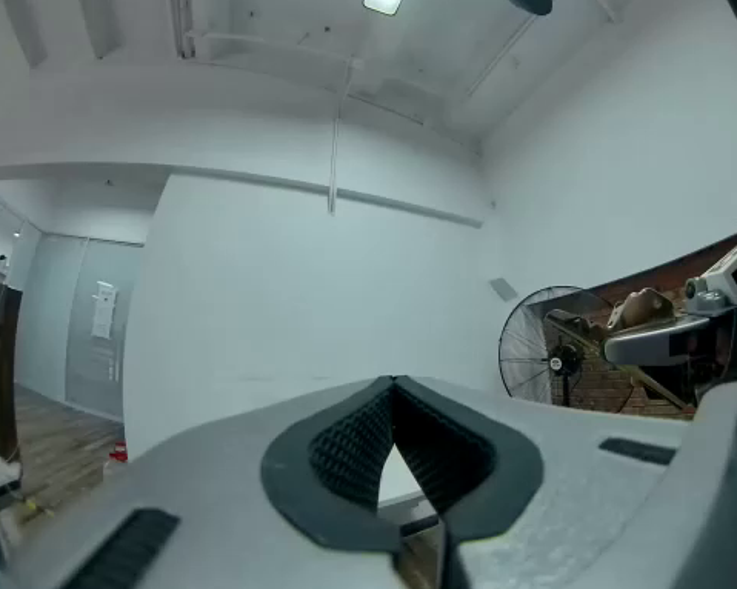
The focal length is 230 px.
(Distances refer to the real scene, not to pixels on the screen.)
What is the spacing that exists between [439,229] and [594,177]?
117.2 centimetres

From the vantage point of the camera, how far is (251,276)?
46.03 inches

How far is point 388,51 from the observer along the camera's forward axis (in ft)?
4.143

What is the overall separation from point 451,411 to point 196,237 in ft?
4.762

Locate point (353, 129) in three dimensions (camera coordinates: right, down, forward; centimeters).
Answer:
(-13.8, -125.1, 151.7)

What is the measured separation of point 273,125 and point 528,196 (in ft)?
6.576

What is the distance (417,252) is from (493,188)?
1108 mm

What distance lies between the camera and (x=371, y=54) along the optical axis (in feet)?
4.197

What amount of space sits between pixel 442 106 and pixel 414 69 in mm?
493

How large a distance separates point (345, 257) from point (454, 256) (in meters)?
0.821

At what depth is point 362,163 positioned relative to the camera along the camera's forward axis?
147.4cm

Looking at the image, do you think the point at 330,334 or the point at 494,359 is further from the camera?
the point at 494,359

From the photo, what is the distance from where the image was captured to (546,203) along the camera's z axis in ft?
4.420

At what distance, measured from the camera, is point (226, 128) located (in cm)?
120.5

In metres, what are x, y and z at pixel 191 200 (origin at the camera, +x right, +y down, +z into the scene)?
(-1.040, -0.511, 1.117)

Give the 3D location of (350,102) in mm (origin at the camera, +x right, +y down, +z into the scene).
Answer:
(-185, -1597, 1561)

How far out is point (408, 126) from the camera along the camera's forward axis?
1.703 m

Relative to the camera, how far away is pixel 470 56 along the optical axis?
3.956 ft

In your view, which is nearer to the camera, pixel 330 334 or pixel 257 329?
pixel 257 329

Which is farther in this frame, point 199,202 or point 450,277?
point 450,277

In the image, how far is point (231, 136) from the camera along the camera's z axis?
120.7cm
